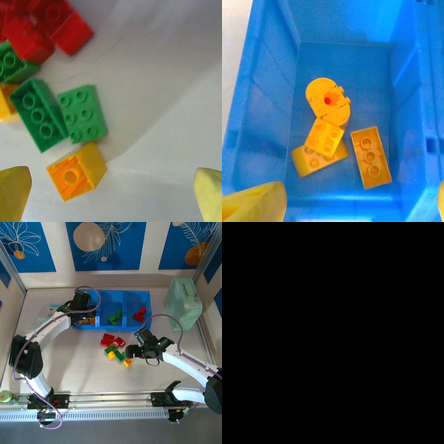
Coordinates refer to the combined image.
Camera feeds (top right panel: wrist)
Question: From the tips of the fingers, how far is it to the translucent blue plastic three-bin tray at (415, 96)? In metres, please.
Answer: 0.103 metres

